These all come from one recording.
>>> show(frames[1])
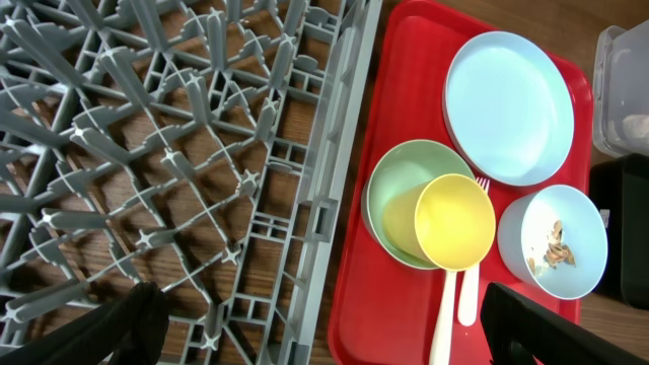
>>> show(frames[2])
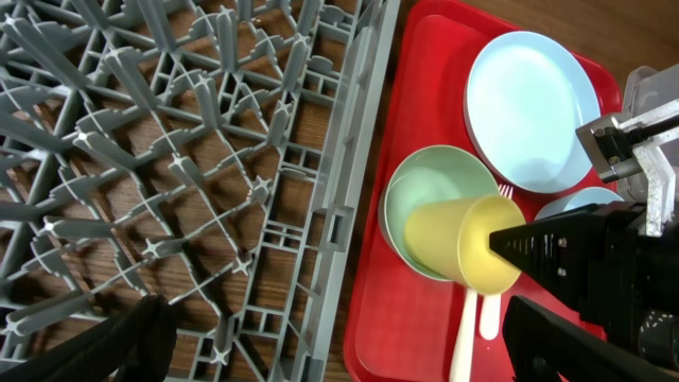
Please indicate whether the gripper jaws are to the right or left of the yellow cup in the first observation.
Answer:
left
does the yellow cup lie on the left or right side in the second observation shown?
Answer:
right
